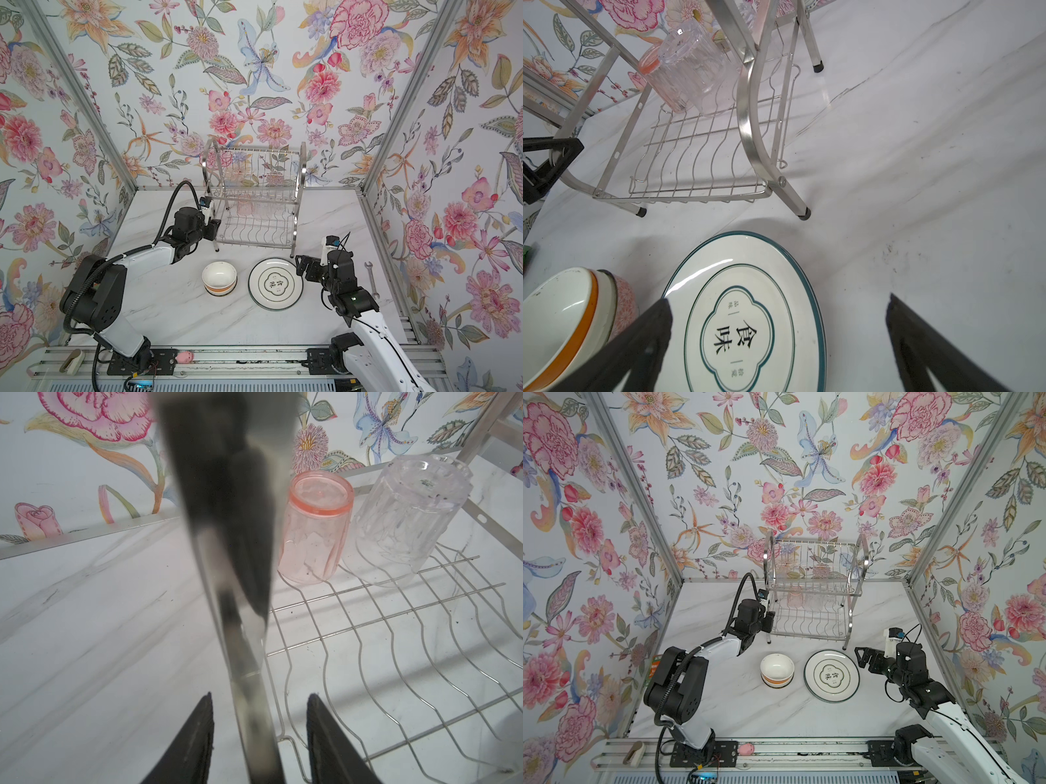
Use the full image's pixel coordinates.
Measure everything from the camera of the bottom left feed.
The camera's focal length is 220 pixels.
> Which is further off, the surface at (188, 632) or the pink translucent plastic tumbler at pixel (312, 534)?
The surface at (188, 632).
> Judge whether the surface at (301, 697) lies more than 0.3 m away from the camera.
No.
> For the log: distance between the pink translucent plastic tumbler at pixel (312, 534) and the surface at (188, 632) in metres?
0.168 m.
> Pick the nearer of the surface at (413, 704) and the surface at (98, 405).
The surface at (413, 704).
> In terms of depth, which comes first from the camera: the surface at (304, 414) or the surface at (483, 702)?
The surface at (483, 702).
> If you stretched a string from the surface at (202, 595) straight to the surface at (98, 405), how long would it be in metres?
0.247 m.
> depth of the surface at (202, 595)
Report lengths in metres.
0.277 m.
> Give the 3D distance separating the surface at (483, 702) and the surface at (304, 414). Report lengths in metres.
0.435 m.
